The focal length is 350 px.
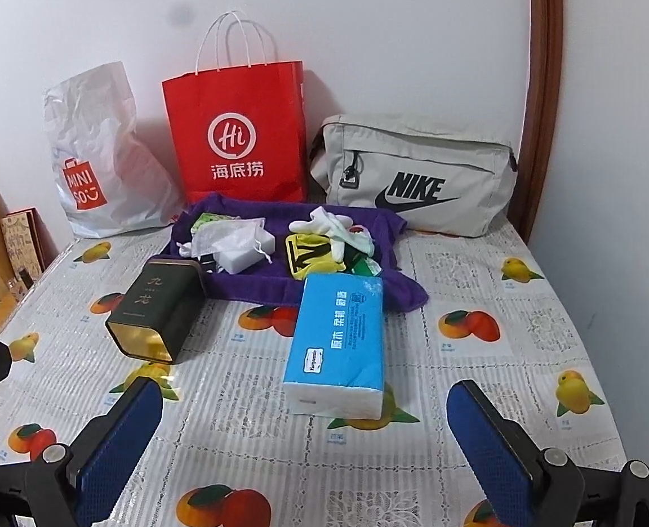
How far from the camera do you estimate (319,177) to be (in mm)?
611

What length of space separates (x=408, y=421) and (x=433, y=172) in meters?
0.397

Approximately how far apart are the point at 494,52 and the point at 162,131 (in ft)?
2.355

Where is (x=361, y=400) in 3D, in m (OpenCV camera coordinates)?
(0.034, 0.119, 0.287)

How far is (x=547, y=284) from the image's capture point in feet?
1.543

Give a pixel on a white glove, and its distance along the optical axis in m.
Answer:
[327, 224], 0.475 m

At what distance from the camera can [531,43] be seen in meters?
0.527

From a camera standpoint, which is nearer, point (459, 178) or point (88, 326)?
point (88, 326)

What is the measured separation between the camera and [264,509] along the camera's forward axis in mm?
232

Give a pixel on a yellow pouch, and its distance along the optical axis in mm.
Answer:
(312, 252), 485 mm

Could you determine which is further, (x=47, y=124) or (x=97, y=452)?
(x=47, y=124)

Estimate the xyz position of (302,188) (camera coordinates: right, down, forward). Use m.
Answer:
(-0.039, -0.135, 0.619)

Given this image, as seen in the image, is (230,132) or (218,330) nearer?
(218,330)

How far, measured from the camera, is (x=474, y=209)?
551 mm

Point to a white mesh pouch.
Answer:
(225, 235)

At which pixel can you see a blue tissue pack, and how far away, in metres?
(338, 345), 0.310 metres

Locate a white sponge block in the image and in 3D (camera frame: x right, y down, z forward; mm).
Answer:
[242,260], at (-113, -4, 470)

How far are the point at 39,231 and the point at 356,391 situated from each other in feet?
3.328

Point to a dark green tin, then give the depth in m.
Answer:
(155, 308), 0.344 m

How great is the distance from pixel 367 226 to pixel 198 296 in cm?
29.3

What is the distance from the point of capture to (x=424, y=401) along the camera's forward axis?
0.323 meters

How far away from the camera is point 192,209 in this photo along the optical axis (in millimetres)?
616

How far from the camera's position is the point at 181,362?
0.363 metres
